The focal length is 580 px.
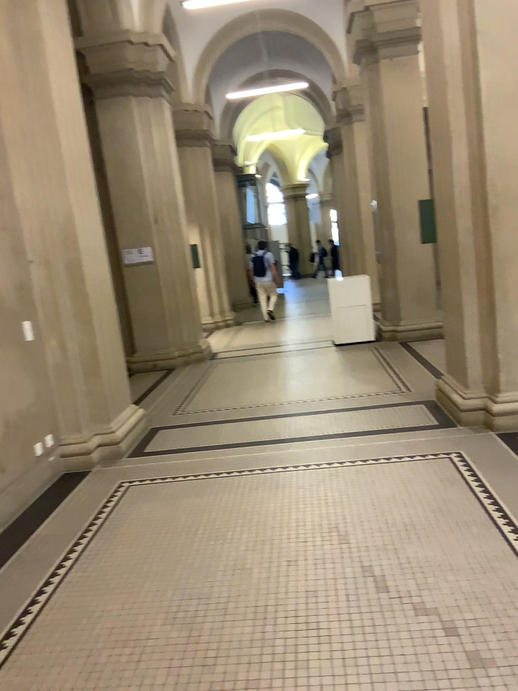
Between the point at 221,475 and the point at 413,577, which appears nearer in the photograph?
the point at 413,577

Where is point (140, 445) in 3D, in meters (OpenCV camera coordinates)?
(-1.01, 0.92, 4.96)

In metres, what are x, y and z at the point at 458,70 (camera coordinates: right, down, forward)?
(1.45, -1.93, 4.14)

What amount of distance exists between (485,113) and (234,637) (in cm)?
370

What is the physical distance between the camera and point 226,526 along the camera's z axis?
3314mm

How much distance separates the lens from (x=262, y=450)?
4484 mm

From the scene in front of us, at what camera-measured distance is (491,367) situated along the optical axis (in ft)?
14.5

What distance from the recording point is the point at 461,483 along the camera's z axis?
11.5 feet

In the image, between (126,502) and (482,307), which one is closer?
(126,502)

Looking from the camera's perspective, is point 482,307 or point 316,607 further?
point 482,307

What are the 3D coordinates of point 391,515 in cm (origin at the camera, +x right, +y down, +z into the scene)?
(74, 99, 321)

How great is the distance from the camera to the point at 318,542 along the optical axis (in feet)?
9.88

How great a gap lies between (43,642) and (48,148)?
3.49 metres

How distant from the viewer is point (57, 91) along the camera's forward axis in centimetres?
458

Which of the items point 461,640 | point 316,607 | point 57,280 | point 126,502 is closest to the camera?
point 461,640

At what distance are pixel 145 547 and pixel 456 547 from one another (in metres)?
1.63

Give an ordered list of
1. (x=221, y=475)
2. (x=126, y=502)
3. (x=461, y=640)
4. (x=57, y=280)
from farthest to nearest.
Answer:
(x=57, y=280) → (x=221, y=475) → (x=126, y=502) → (x=461, y=640)

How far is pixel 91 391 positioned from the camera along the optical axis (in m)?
4.79

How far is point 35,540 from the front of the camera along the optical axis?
342 centimetres

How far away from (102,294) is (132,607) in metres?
2.78

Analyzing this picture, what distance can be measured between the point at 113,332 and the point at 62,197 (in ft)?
3.80

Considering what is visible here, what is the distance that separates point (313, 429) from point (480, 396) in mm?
1350

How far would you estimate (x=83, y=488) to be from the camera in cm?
415
